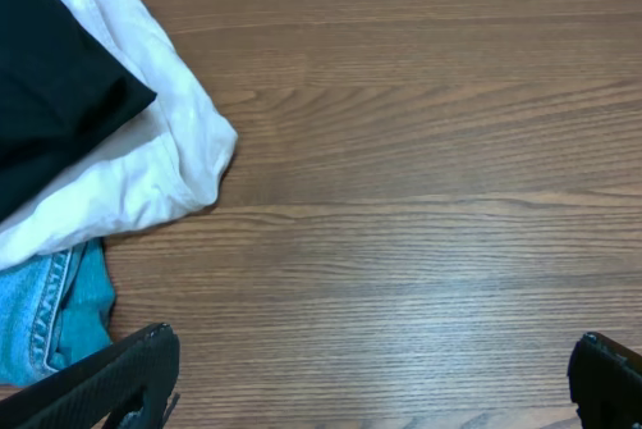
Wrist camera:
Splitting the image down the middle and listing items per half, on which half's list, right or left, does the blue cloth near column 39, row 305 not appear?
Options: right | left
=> right
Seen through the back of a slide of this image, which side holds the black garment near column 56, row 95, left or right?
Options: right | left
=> right
